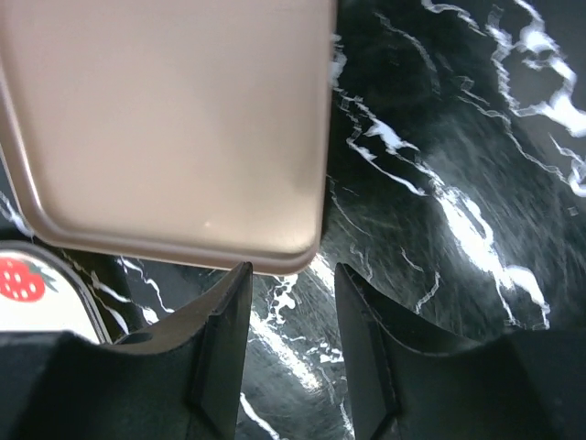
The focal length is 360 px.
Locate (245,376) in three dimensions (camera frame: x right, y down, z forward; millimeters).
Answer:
(-35, 104, 244)

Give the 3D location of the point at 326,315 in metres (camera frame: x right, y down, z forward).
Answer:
(0.017, 0.054, 0.210)

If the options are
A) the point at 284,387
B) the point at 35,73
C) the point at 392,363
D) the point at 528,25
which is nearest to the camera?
the point at 392,363

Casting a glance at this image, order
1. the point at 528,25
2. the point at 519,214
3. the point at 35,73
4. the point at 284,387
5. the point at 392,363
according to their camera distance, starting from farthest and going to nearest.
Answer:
1. the point at 284,387
2. the point at 35,73
3. the point at 519,214
4. the point at 528,25
5. the point at 392,363

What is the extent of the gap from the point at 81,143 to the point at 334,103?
146 millimetres

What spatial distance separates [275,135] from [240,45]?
0.04m

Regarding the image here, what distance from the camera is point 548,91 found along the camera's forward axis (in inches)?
5.69

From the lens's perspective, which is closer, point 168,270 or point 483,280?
point 483,280

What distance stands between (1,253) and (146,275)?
0.10 meters

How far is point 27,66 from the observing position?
0.628 feet

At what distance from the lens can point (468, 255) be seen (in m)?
0.18

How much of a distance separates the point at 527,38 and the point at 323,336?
0.18 meters

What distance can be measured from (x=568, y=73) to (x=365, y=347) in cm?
13.9

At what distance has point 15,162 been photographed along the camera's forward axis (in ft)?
0.72

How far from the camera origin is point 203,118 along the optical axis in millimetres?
182

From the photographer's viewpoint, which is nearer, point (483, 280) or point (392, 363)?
point (392, 363)

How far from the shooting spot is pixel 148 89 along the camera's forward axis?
18.2cm

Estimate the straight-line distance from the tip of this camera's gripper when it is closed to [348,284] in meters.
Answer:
0.04

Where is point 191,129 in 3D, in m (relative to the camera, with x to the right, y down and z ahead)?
(-0.054, -0.049, 0.185)

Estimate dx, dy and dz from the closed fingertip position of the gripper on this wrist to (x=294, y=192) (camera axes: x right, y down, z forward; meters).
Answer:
(0.001, -0.035, 0.033)

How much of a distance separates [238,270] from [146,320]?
150 millimetres

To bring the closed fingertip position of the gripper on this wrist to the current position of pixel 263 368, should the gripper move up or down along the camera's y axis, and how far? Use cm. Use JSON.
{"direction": "down", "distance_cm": 7.6}

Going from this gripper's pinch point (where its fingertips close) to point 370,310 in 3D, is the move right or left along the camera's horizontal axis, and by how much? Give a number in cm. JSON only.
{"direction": "right", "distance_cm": 2.1}

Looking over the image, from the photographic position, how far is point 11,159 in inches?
8.64

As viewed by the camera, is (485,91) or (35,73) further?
(35,73)

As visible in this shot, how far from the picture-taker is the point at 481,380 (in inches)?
1.58

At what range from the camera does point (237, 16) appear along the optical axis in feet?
0.52
